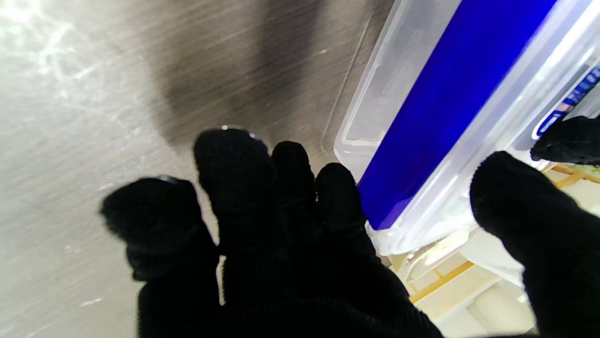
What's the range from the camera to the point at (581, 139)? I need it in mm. Estimated at 112 mm.
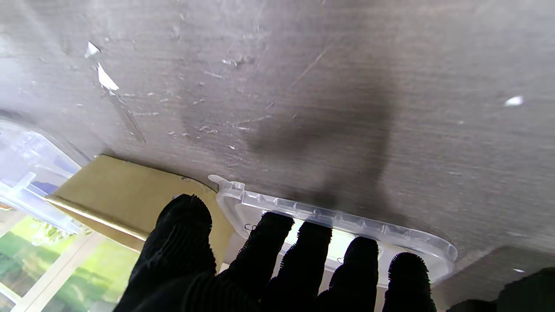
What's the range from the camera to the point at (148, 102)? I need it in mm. Estimated at 132 mm.
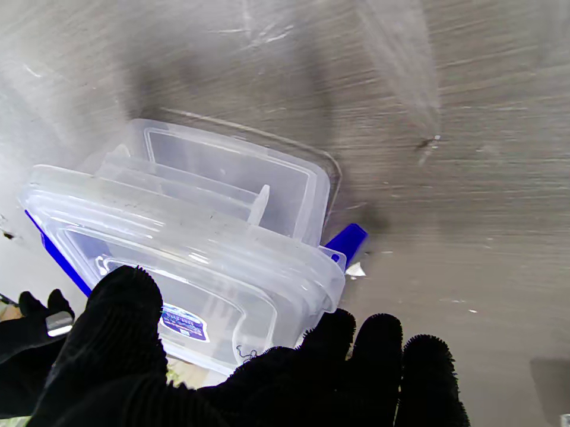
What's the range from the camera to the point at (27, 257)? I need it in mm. Estimated at 449 mm.
